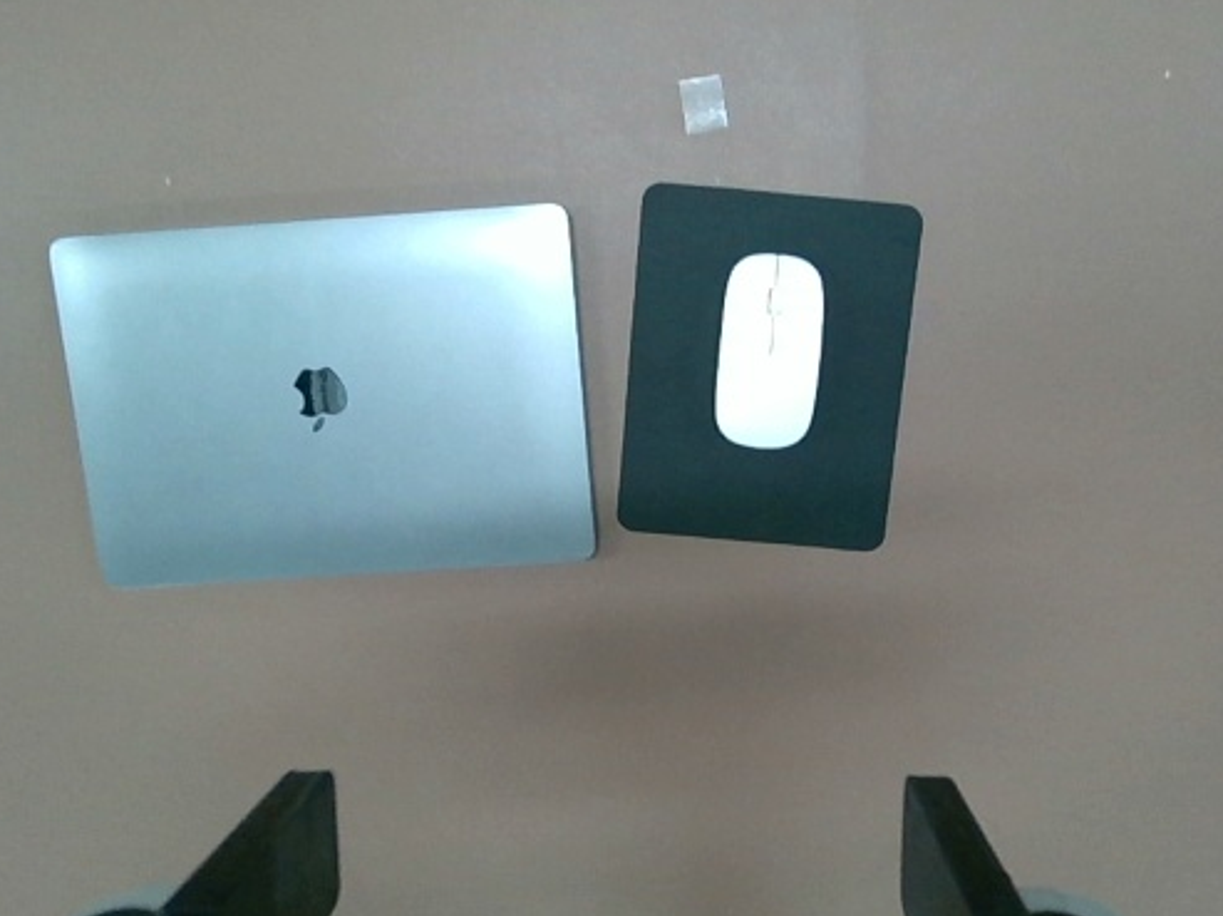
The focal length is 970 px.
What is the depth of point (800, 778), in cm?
61.5
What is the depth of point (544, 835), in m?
0.622
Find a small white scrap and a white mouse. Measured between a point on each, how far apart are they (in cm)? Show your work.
Small white scrap: pixel (705, 112), depth ≈ 55.2 cm
White mouse: pixel (770, 336), depth ≈ 57.0 cm
Gap in the image plane ≈ 13.3 cm
Depth gap = 57.0 - 55.2 = 1.8 cm
Distance = √(gap in the image plane² + depth gap²) = √(13.3² + 1.8²) = 13.4 cm
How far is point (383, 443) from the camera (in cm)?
57.1
